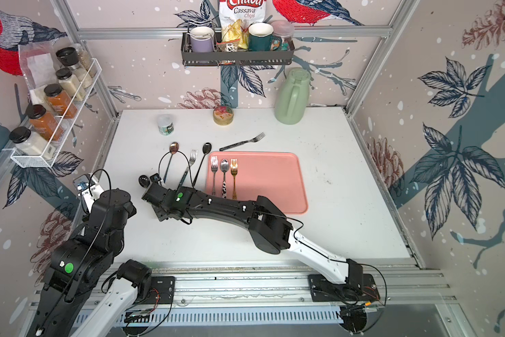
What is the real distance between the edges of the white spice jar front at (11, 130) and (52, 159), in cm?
11.5
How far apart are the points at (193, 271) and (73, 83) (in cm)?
71.0
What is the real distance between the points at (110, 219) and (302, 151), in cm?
84.7
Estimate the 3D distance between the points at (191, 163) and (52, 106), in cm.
53.1
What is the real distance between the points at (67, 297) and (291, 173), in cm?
82.2
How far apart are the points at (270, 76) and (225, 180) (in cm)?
53.8
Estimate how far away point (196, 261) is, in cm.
80.9
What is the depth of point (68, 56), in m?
0.80
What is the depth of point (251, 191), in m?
0.95
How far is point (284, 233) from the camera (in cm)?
62.1
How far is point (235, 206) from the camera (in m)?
0.61
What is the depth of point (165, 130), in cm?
111.4
